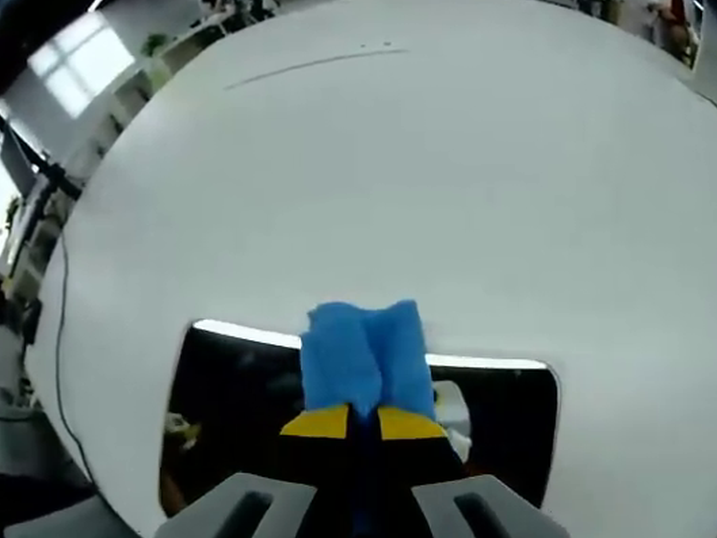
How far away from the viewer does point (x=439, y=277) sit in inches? About 6.0 in.
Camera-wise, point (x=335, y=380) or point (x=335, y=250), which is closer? Point (x=335, y=380) sits closer.
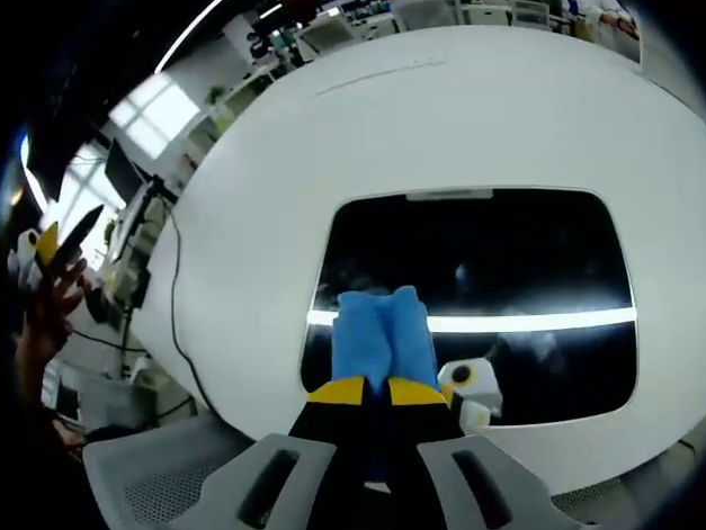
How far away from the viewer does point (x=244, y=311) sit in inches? About 8.1 in.
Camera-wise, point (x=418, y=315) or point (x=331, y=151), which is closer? Point (x=418, y=315) sits closer.
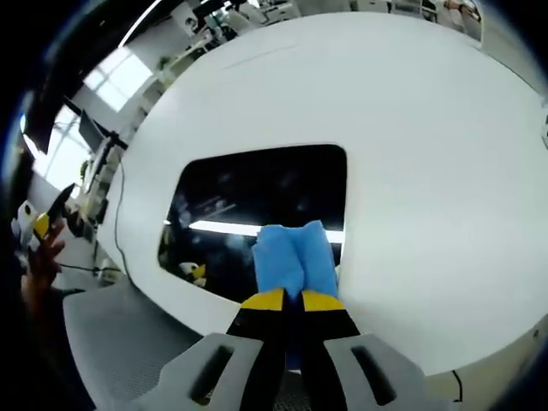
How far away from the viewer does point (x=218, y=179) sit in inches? About 7.9 in.
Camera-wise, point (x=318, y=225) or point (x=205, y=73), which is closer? Point (x=318, y=225) sits closer.
